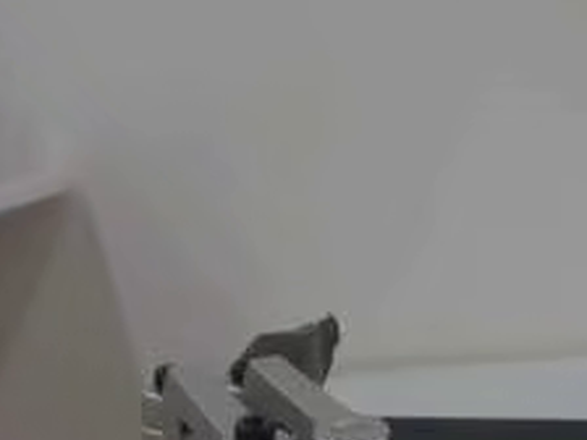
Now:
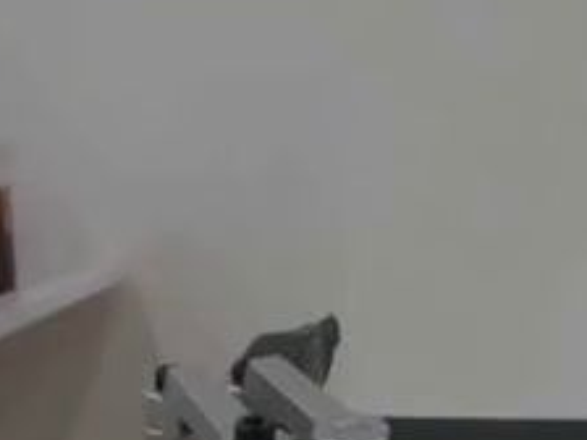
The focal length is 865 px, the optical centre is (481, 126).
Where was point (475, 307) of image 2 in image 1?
[421, 232]
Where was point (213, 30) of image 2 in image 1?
out of view
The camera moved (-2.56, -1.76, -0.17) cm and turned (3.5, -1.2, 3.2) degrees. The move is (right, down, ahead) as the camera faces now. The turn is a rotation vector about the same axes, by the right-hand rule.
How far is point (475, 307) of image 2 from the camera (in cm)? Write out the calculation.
Match in image 1: (421, 232)
Lens distortion: small
Without the rotation = (421, 232) rotated by (-3.5, 1.2, -3.2) degrees = (446, 289)
Disparity in x = 446 - 475 = -29 px
Pixels from centre = 446 - 481 = -35 px
Depth = (focal length · move right - pixels from centre · move ahead) / disparity = (865 · (-2.56) - (-35) · (-0.17)) / (-29) = (-2214.4 - 5.95) / (-29) = -2220.35 / (-29) = 76.6 cm
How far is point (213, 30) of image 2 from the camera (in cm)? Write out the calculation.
Match in image 1: out of view, so can't triangulate
Estimated depth ≈ 80.2 cm
